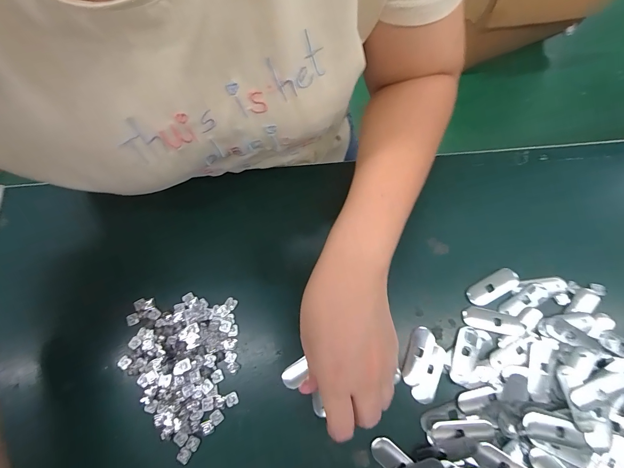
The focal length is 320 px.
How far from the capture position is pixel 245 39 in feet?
0.612

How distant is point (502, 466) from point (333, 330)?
0.183 metres

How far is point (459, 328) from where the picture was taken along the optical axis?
291 millimetres

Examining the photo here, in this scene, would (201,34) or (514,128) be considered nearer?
(201,34)

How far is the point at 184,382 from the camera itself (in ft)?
0.904

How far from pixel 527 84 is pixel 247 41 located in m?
1.420

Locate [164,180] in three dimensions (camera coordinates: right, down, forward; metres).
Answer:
(-0.123, -0.044, 0.262)

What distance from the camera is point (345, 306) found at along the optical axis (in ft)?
0.721

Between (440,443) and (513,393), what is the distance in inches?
2.93

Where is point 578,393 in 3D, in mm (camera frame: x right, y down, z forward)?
(218, 130, 258)

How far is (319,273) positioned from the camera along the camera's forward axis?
0.776 ft

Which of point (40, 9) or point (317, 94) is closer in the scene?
point (40, 9)

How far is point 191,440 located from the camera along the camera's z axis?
267 millimetres

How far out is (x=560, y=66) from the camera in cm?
118.9

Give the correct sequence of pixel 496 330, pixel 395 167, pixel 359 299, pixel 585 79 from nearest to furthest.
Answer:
pixel 359 299, pixel 395 167, pixel 496 330, pixel 585 79

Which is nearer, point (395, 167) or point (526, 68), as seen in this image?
point (395, 167)

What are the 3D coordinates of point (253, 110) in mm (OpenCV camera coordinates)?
(-42, -88, 224)

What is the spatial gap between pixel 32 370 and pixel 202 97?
30.2cm

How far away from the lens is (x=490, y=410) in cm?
26.7

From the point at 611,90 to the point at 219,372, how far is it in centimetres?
158.5

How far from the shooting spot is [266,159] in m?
0.303

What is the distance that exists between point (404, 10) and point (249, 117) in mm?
131

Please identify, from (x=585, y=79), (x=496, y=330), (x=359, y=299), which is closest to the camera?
(x=359, y=299)
